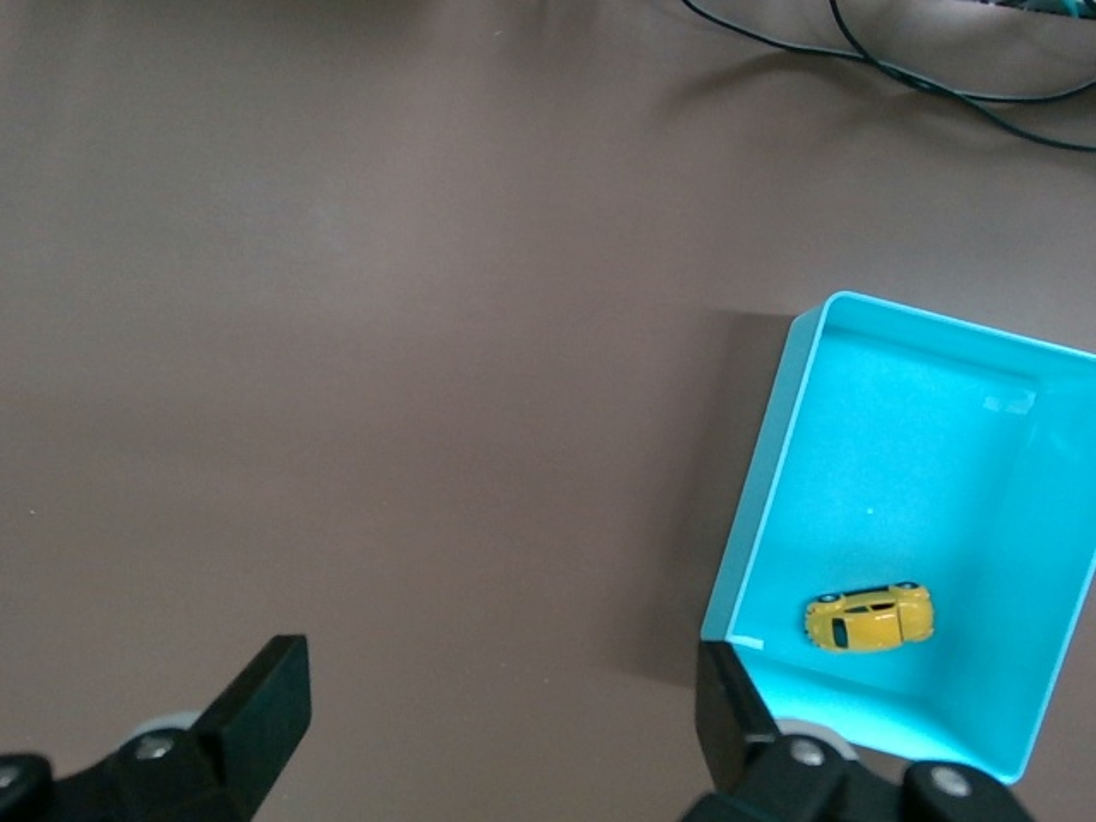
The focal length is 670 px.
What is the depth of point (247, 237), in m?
0.585
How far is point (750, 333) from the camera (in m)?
0.570
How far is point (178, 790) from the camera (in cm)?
9.5
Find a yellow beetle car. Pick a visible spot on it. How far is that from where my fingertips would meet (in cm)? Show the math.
Where the fingertips would meet: pixel (508, 655), depth: about 16.4 cm
Yellow beetle car: pixel (884, 617), depth: about 55.2 cm
Forward = object depth - fingertip depth = 55.2 - 16.4 = 38.8 cm
Right of the fingertips: about 29.0 cm
Down from the fingertips: about 11.1 cm
Distance = sqrt(forward^2 + right^2 + down^2) = sqrt(38.8^2 + 29.0^2 + 11.1^2) = 49.7 cm
